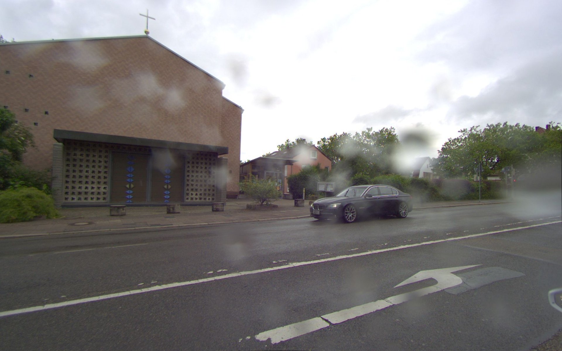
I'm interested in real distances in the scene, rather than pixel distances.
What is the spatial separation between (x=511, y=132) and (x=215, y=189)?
1999 inches

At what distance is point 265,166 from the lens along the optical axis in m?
30.7

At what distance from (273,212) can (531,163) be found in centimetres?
4910

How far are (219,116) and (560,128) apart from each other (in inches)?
2042

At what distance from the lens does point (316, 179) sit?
29936mm

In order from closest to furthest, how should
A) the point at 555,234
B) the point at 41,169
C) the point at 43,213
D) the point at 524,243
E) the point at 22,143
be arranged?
1. the point at 524,243
2. the point at 555,234
3. the point at 43,213
4. the point at 41,169
5. the point at 22,143

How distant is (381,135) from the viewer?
63.3 meters

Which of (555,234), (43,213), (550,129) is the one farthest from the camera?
(550,129)

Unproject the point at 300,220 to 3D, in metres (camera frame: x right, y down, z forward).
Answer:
(0.66, 1.61, 11.16)

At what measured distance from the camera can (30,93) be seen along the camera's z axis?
1812 cm

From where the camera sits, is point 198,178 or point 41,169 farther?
point 198,178

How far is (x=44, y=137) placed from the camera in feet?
60.7

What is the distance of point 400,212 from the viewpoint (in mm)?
13567

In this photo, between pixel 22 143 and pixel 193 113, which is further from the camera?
pixel 193 113

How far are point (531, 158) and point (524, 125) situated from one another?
7.57m

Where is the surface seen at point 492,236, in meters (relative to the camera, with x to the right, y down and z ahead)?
(5.53, 1.48, 7.60)

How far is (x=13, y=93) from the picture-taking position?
17.7 metres

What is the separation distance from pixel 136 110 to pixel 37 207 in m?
12.2

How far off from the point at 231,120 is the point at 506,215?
2265cm

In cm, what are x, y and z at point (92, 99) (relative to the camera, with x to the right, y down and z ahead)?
(-1314, -522, 1991)

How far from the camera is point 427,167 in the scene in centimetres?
7157

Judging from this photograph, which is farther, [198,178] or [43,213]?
[198,178]

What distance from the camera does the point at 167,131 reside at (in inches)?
889
